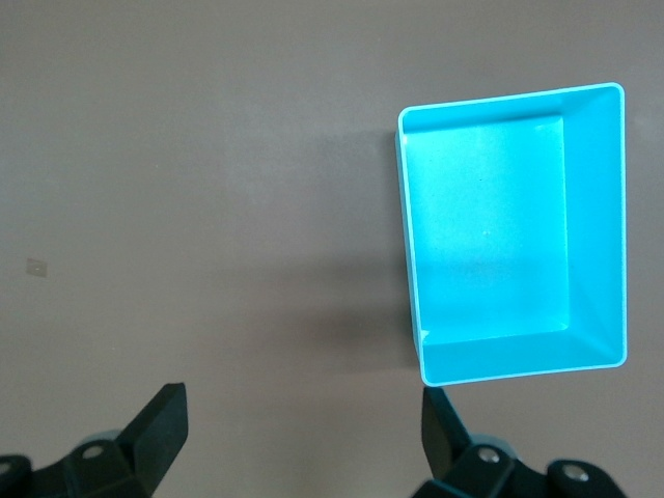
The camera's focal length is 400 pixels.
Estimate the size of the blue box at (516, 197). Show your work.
Real size ≈ 31.7 cm
Opposite edges: (507, 96), (533, 373)
Size in pixels = √((533 − 507)² + (373 − 96)²) = 278 px
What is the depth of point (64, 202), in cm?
54.4
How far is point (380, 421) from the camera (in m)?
0.582
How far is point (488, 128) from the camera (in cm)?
52.4
